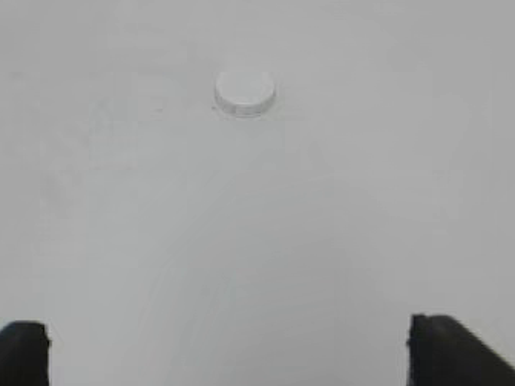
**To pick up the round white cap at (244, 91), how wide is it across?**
3.6 cm

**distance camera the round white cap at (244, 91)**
45.9 cm

